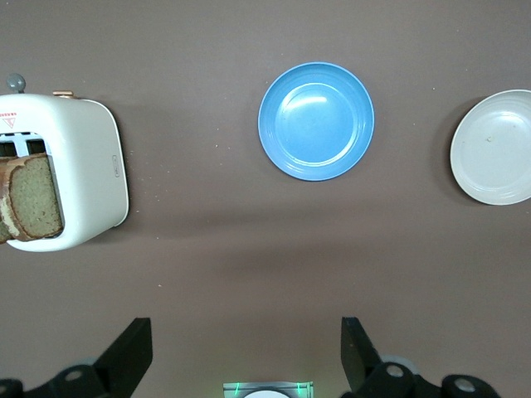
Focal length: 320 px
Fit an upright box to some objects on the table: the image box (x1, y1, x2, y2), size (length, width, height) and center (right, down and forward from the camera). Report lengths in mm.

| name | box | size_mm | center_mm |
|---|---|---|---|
| blue plate | [258, 62, 374, 181] | [194, 194, 16] | [87, -132, 565] |

